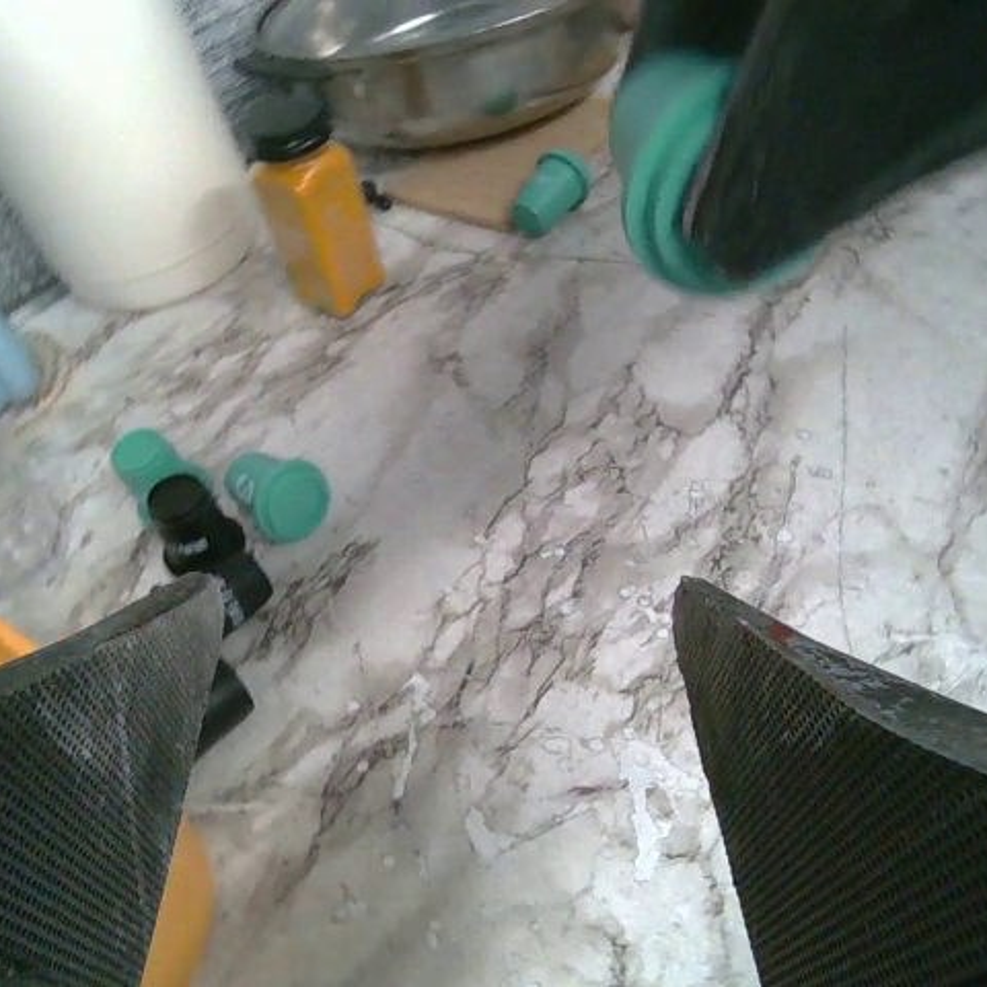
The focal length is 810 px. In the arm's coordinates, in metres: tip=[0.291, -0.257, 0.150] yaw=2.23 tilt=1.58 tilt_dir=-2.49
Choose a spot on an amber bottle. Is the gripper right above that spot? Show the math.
Amber bottle: pixel (309, 206)
Going straight down, the gripper lands at: (503, 838)
Error right in the picture ≈ -0.076 m
Error up in the picture ≈ 0.284 m
Picture right, in the arm's axes = (cos(yaw), sin(yaw)) = (cos(2.23), sin(2.23)) = (-0.612, 0.790)
Picture up, in the arm's axes = (-sin(yaw), cos(yaw)) = (-0.790, -0.612)
Move = error right × picture right + error up × picture up = -0.076 × (-0.612, 0.790) + 0.284 × (-0.790, -0.612) = (-0.178, -0.234) m
New position = tip + move = (0.291, -0.257) + (-0.178, -0.234) = (0.113, -0.491) m
Distance to move = √((-0.178)² + (-0.234)²) = 0.294 m
Lined up (within 0.02 m)? 0.294 ≥ 0.02, so no
